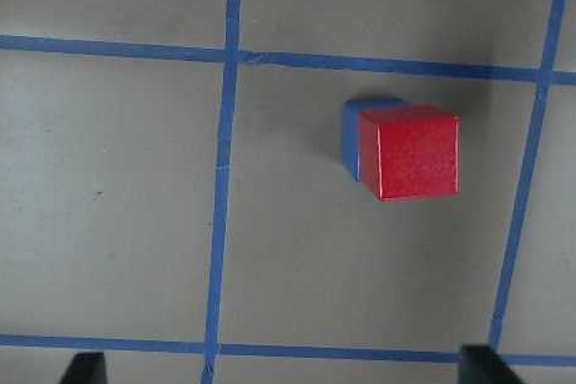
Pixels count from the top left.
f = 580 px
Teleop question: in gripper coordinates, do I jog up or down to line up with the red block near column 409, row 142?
up
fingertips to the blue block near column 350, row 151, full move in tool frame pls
right by 7.0 centimeters, then up by 3.5 centimeters, then forward by 25.9 centimeters
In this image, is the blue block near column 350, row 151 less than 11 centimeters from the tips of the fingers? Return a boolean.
false
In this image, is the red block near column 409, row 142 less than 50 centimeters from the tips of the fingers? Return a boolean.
true
